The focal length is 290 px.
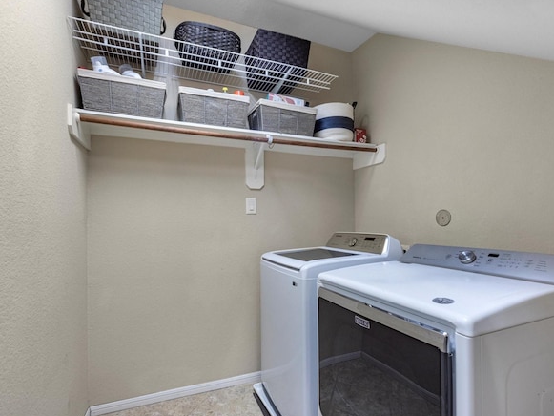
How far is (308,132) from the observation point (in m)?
1.92

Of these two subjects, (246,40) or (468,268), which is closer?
(468,268)

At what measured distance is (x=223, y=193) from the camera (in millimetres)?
1962

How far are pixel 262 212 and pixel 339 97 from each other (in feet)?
3.73

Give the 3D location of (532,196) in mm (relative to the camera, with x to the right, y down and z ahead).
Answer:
(1100, -50, 1220)

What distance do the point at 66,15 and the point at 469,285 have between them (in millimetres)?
1974

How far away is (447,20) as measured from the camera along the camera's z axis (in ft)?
3.37

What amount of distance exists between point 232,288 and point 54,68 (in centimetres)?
147

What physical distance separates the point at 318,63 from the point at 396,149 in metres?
0.96

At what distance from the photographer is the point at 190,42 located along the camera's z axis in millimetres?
1636

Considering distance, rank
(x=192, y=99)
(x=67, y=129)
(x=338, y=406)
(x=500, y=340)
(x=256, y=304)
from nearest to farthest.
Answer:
(x=500, y=340), (x=338, y=406), (x=67, y=129), (x=192, y=99), (x=256, y=304)

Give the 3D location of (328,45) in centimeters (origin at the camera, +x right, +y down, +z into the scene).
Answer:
(41, -127, 229)

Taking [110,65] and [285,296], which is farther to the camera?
[110,65]

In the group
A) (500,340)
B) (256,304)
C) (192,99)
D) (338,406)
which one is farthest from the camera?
(256,304)

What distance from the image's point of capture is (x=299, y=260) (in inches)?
59.2

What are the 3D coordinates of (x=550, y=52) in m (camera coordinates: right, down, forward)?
(0.96, -0.54, 1.01)

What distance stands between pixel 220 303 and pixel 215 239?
0.43 metres

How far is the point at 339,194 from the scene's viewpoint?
230 centimetres

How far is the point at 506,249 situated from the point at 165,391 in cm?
206

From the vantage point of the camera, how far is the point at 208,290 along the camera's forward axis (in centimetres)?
191

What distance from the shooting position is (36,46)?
39.7 inches

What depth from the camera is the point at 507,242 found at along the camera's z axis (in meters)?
1.30

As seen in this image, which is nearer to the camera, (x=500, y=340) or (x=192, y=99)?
(x=500, y=340)
